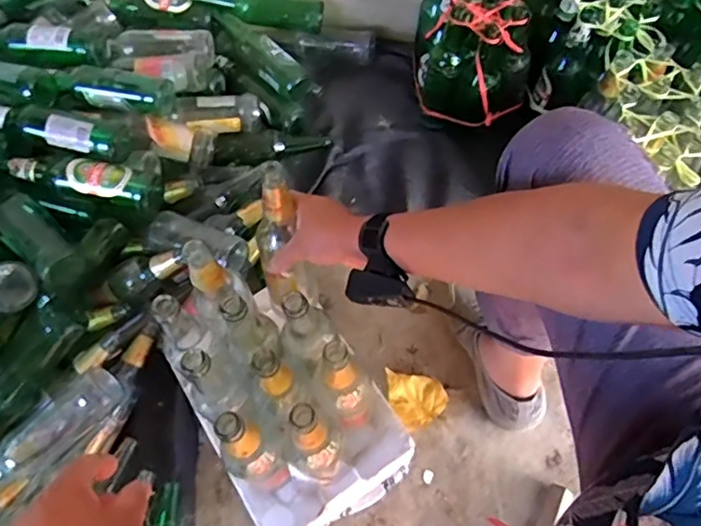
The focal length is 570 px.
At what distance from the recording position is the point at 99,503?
0.412m

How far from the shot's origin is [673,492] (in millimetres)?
291

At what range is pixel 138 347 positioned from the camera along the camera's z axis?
95.5 centimetres

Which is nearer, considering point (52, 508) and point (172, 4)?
point (52, 508)

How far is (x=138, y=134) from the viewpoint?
40.43 inches

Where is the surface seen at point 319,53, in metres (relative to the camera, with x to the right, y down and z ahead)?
(-0.072, -0.486, 1.309)

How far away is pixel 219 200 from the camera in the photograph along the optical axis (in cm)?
107.7

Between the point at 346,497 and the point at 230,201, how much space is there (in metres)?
0.562

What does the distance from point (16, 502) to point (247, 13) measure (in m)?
0.993

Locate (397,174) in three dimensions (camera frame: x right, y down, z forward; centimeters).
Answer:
(9.4, -17.8, 113.8)

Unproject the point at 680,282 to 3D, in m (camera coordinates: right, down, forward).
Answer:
(0.183, 0.011, 0.316)

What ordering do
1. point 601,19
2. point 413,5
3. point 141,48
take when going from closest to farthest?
point 601,19 < point 141,48 < point 413,5

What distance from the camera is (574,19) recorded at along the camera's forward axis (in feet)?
3.440

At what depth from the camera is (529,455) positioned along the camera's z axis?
94.0 centimetres

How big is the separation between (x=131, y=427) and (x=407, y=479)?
44.8 cm

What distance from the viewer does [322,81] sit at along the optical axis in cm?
130.1

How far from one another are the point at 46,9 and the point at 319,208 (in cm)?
85.8

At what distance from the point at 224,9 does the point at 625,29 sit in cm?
79.3

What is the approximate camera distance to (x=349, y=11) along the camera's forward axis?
1280mm

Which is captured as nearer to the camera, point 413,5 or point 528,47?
point 528,47

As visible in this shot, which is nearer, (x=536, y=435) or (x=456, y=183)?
(x=536, y=435)

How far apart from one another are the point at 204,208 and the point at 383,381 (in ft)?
1.529

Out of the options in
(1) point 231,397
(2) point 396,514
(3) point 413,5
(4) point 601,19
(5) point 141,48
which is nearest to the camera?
(1) point 231,397
